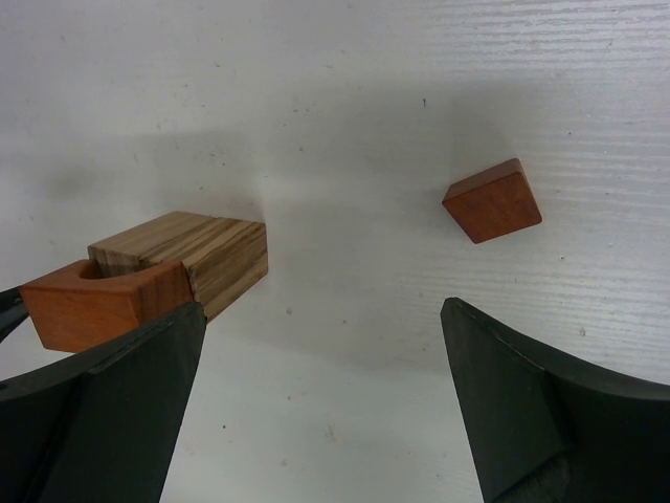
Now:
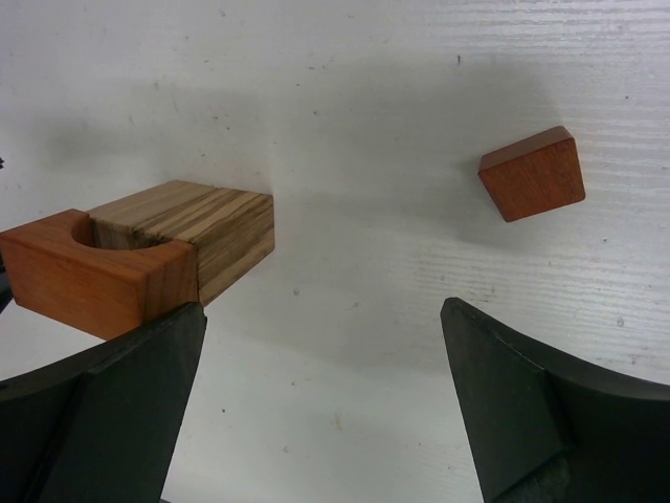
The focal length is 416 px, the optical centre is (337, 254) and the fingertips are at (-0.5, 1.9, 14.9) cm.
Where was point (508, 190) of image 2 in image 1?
[471, 216]
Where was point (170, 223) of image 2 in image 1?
[172, 252]
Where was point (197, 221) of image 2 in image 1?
[196, 249]
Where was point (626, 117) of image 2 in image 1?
[571, 150]
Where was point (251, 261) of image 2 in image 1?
[246, 284]
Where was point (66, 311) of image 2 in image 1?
[82, 341]
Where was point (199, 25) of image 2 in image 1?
[197, 75]
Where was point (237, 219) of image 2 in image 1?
[232, 246]
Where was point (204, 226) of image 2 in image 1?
[203, 254]
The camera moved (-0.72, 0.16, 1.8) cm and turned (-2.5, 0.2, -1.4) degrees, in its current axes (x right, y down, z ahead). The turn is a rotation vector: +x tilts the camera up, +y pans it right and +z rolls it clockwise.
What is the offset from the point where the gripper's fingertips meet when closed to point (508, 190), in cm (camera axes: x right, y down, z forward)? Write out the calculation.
Same point in image 1: (471, 216)
Lens distortion: small
With the camera's turn undone = (471, 216) rotated by (2.5, -0.2, 1.4) degrees = (471, 201)
Disparity in x = 471 - 508 = -37 px
Pixels from centre = 471 - 337 = 134 px
Depth = (focal length * move right - pixels from centre * move ahead) / disparity = (416 * (-0.72) - 134 * 1.8) / (-37) = (-299.52 - 241.2) / (-37) = -540.72 / (-37) = 14.6 cm
Right of the camera = (x - centre x) * depth / focal length = (508 - 337) * 14.6 / 416 = 6.0 cm
Down from the camera = (y - centre y) * depth / focal length = (190 - 254) * 14.6 / 416 = -2.2 cm
Offset = (right, down, depth) - fingertips = (6.0, -2.2, 14.6) - (-0.5, 1.9, 14.9) = (6.5, -4.1, -0.3) cm
Between the fingers? no
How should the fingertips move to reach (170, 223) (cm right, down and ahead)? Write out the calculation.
Same point in image 1: (172, 252)
Lens distortion: small
With the camera's turn undone = (172, 252) rotated by (2.5, -0.2, 1.4) degrees = (170, 230)
Disparity in y = 230 - 223 = 7 px, too small to triangulate
Depth by eye ~ 16.0 cm
Right of the camera = (x - centre x) * depth / focal length = (170 - 337) * 16.0 / 416 = -6.4 cm
Down from the camera = (y - centre y) * depth / focal length = (223 - 254) * 16.0 / 416 = -1.2 cm
Offset = (right, down, depth) - fingertips = (-6.4, -1.2, 16.0) - (-0.5, 1.9, 14.9) = (-5.9, -3.1, 1.1) cm
Between the fingers? no
